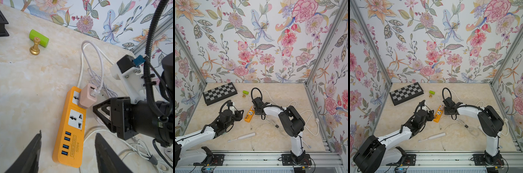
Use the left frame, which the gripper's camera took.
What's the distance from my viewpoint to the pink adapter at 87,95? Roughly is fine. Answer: Around 0.21 m.
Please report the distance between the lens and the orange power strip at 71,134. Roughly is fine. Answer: Looks like 0.19 m.
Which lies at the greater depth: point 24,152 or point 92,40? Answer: point 92,40
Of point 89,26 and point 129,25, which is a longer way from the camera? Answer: Point 129,25 sits farther back.
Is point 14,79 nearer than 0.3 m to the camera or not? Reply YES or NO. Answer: YES.
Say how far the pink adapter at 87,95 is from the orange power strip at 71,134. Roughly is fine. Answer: I get 0.08 m.
